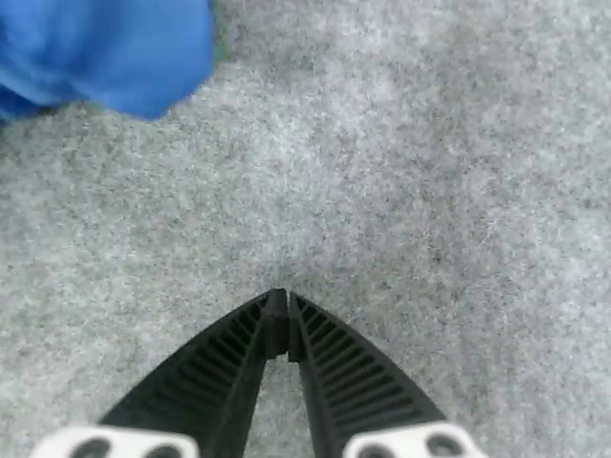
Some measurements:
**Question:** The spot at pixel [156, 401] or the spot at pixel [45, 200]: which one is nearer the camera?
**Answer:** the spot at pixel [156, 401]

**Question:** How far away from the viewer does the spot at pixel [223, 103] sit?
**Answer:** approx. 15.3 centimeters

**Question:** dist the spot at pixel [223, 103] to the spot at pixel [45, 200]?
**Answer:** approx. 6.9 centimeters

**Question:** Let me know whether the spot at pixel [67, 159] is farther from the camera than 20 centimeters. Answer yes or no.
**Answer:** no

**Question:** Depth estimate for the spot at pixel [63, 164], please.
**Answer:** approx. 14.8 centimeters

